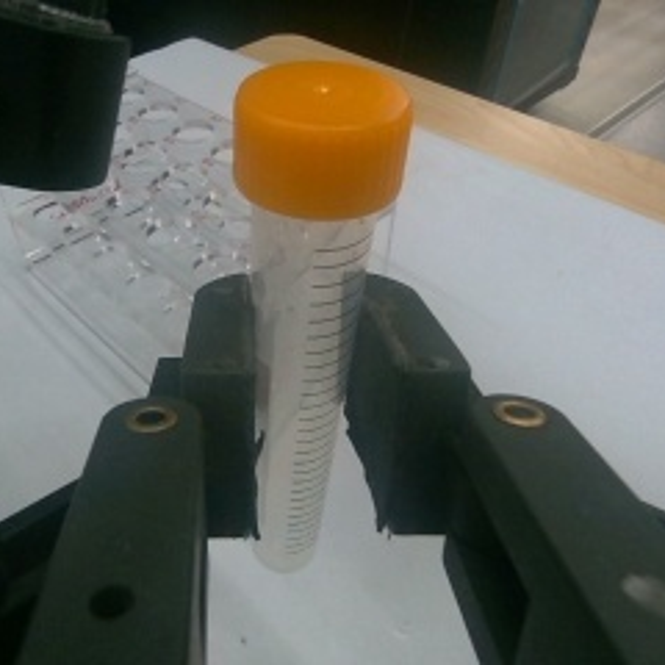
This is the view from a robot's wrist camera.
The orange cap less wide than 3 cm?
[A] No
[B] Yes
B
